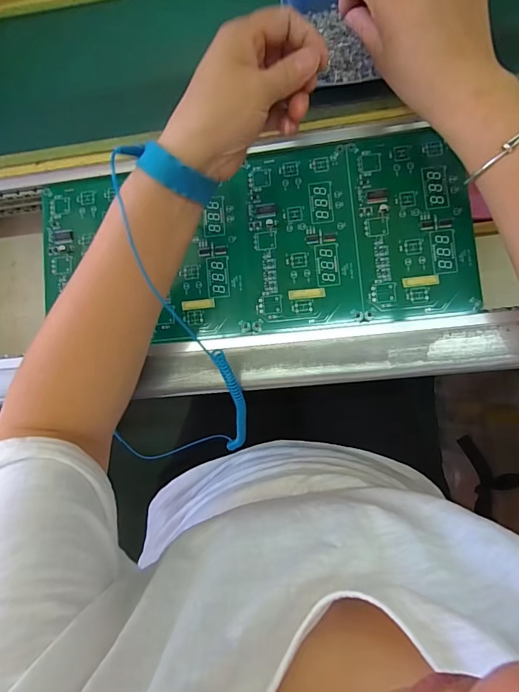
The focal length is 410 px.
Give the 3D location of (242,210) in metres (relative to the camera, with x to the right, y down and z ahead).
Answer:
(-0.016, -0.129, 0.391)

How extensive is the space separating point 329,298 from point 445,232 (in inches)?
4.70

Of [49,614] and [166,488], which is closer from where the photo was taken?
[49,614]

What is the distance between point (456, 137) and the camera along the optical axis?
29.8 cm

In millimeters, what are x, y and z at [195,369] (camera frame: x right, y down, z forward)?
(-58, 21, 368)

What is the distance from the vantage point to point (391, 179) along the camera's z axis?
37.8cm

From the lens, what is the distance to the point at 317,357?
0.36 metres

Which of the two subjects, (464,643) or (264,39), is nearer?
(464,643)

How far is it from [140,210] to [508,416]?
0.66 m

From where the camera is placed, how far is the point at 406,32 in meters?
0.28

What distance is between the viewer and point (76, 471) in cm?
28.4

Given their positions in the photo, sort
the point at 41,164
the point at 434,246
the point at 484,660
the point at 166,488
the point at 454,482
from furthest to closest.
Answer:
the point at 454,482 > the point at 166,488 > the point at 41,164 > the point at 434,246 > the point at 484,660

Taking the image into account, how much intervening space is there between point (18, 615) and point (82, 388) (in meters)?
0.15

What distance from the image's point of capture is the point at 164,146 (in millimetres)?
267

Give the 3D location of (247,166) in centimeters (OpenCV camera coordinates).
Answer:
(-1.2, -17.4, 39.8)

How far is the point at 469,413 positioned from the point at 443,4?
737mm

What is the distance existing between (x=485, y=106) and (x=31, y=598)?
1.314 feet

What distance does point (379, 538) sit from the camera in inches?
11.57

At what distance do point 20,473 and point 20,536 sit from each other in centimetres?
4.6

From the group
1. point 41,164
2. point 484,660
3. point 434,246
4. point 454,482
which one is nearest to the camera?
point 484,660

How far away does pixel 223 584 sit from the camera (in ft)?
0.79

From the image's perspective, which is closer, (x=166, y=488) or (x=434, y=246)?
(x=434, y=246)

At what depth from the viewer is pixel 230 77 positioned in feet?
0.86
